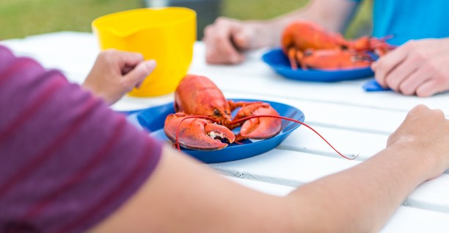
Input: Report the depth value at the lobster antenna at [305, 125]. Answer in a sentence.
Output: The camera sees the lobster antenna at [305, 125] at a depth of 113.8 centimeters.
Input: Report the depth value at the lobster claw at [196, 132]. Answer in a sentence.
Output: The camera sees the lobster claw at [196, 132] at a depth of 112.0 centimeters.
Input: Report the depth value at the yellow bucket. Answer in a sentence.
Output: The camera sees the yellow bucket at a depth of 143.0 centimeters.
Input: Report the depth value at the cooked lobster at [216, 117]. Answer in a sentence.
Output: The camera sees the cooked lobster at [216, 117] at a depth of 122.3 centimeters.
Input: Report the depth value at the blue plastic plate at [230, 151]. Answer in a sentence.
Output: The camera sees the blue plastic plate at [230, 151] at a depth of 112.1 centimeters.
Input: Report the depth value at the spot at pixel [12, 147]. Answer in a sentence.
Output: The camera sees the spot at pixel [12, 147] at a depth of 77.3 centimeters.
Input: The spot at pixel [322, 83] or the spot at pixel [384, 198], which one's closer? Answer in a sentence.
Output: Looking at the spot at pixel [384, 198] and the spot at pixel [322, 83], what sits nearer the lens is the spot at pixel [384, 198].
